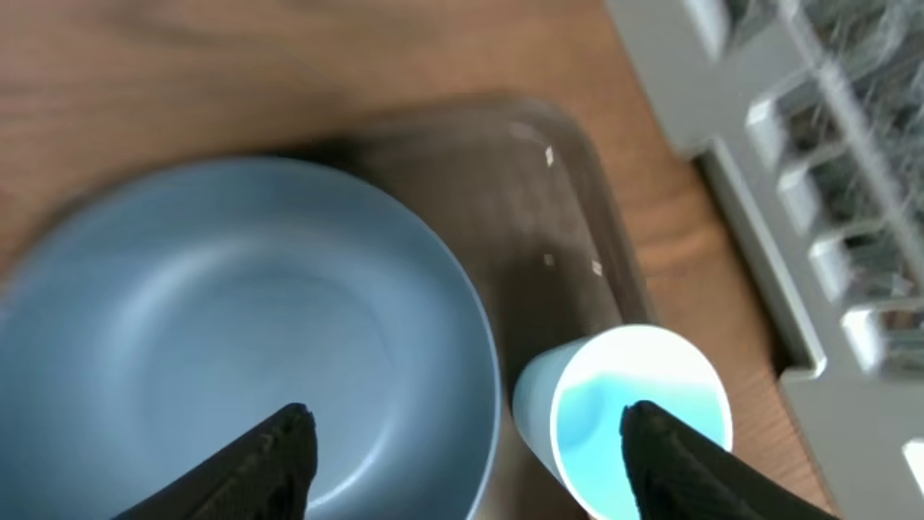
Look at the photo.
Left/right offset of the brown tray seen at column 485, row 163 with respect to the end effector?
1.2 cm right

the depth at the brown tray?
27.8 cm

How far forward must the end effector still travel before its fingertips draw level with the small pale blue cup?
11.3 cm

The small pale blue cup — left of the gripper or not? (Y/N)
N

